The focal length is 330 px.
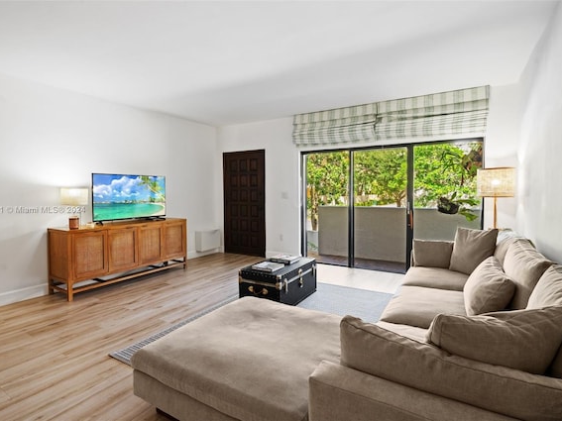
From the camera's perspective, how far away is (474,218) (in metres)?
4.16

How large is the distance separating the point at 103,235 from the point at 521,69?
508 cm

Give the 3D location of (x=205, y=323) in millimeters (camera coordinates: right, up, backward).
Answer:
(-453, -679, -1946)

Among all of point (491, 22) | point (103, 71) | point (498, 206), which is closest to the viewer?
point (491, 22)

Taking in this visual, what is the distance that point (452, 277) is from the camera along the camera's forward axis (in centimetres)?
281

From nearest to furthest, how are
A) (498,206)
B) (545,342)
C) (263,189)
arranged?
(545,342) < (498,206) < (263,189)

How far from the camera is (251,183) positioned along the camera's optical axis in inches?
241

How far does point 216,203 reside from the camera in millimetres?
6467

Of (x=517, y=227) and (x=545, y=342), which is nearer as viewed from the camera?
(x=545, y=342)

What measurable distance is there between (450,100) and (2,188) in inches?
214

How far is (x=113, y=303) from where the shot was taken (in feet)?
11.5

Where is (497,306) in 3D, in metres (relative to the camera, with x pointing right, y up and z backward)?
(1.11, -0.49, -1.69)

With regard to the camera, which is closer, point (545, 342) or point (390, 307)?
point (545, 342)

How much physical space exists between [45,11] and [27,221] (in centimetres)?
241

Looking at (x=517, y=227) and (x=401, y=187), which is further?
(x=401, y=187)

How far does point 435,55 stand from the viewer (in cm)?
315

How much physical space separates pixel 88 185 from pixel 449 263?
4.42m

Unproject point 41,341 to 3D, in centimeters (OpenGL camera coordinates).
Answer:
(-197, -107, -264)

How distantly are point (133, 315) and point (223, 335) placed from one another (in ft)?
5.93

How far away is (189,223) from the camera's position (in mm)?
5828

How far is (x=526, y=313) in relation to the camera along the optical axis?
1074 mm

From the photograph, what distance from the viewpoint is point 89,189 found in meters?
4.15

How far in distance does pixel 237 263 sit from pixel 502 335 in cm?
473
